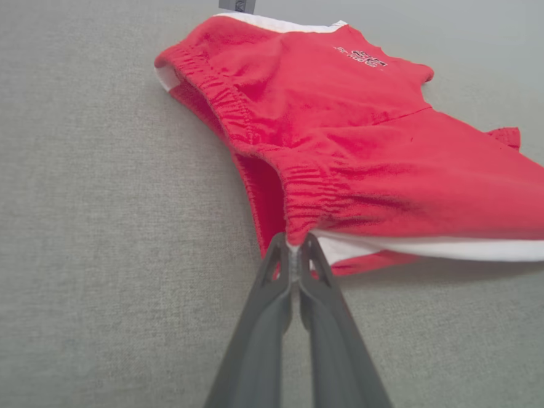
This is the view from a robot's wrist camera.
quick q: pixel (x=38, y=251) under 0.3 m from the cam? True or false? true
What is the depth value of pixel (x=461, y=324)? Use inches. 6.9 in
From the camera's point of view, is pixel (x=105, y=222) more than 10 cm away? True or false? true
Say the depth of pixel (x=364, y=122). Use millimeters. 227 mm
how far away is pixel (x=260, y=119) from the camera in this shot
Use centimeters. 19.4 cm
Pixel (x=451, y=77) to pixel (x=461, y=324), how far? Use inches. 14.7 in
